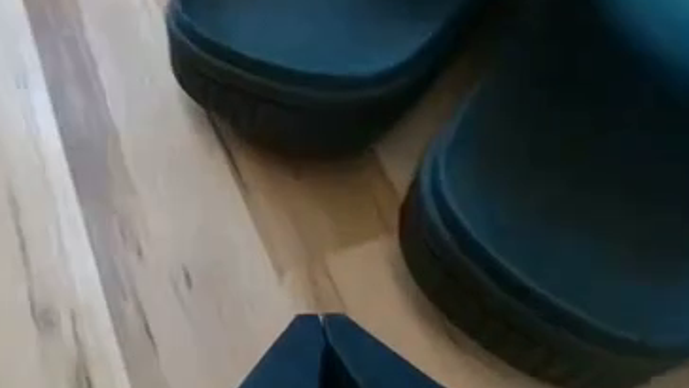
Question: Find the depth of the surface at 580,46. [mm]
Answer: 192 millimetres

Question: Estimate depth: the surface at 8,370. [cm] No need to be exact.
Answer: 13 centimetres

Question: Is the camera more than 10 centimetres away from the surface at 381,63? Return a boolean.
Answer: true

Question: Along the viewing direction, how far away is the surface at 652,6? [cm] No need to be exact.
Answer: 21 centimetres

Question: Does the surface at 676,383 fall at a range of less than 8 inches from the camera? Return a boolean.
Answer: true

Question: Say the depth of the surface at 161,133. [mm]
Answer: 180 millimetres

